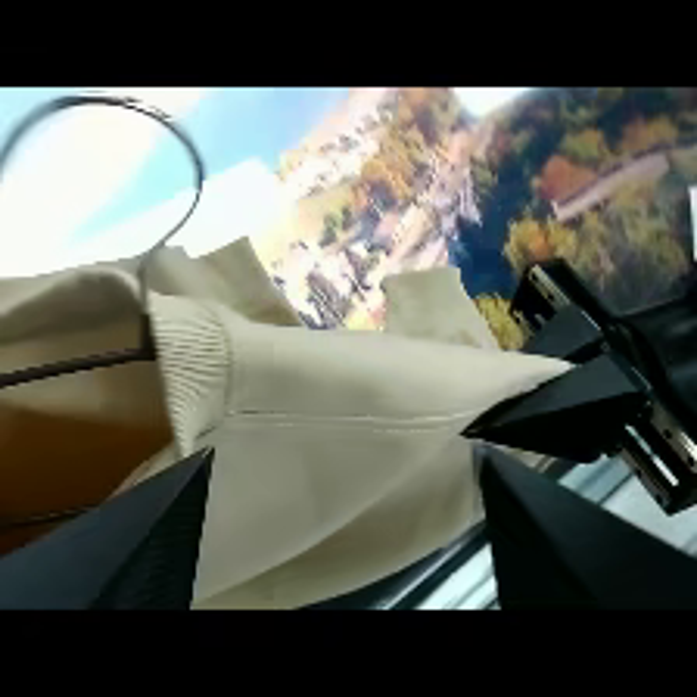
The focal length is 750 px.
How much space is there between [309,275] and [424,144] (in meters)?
0.18

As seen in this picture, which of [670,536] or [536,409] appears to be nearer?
[536,409]

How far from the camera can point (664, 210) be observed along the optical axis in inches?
30.50

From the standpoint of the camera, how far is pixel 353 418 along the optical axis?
24.3 centimetres

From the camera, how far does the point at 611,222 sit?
75.1 cm

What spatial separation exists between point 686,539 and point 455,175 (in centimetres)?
40.0

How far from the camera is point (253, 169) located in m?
0.66

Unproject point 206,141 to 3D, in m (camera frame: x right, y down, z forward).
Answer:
(-0.103, -0.192, 0.656)

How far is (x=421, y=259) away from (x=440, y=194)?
0.07 metres

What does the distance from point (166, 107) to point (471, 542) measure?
1.498ft

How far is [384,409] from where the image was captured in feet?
0.80

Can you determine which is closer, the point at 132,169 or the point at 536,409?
the point at 536,409

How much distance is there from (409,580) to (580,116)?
0.51m

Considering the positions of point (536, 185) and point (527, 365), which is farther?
point (536, 185)

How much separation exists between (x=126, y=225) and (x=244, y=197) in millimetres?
104

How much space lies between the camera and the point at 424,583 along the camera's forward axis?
0.60m

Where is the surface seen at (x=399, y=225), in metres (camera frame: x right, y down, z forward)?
(0.069, -0.123, 0.684)

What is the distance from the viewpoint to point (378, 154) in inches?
27.47

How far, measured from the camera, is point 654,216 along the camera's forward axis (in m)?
0.77

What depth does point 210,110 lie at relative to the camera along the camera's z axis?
2.177 ft

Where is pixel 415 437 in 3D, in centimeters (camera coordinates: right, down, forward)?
(3.0, 2.6, 25.0)
